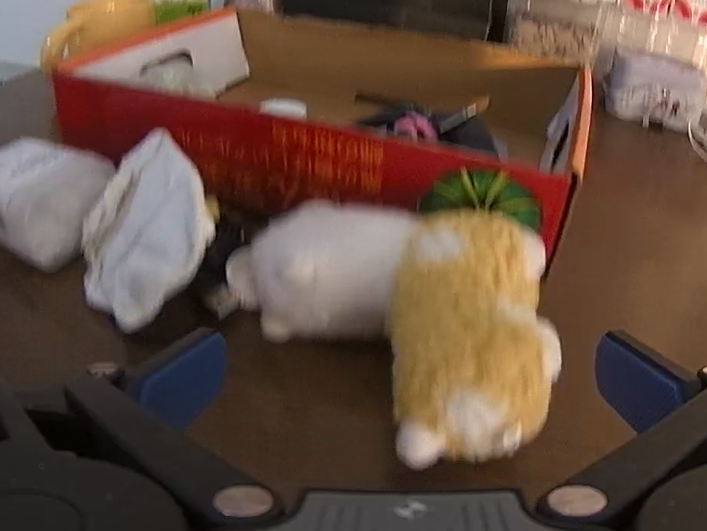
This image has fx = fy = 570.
will need to grip the toy located at x=476, y=357, how wide is it
Answer in centimetres. Answer in a sentence.
Answer: Measured across, the toy located at x=476, y=357 comes to 5.6 centimeters.
What's the camera depth reading for the yellow mug located at x=95, y=23? Answer in centimetres. Answer in a sentence.
Answer: The depth of the yellow mug located at x=95, y=23 is 45.7 centimeters.
Compare the depth of the toy located at x=476, y=357 and the box located at x=259, y=161; which is closer to the camera? Answer in a sentence.
Answer: Comparing the toy located at x=476, y=357 with the box located at x=259, y=161, the nearer to the camera is the toy.
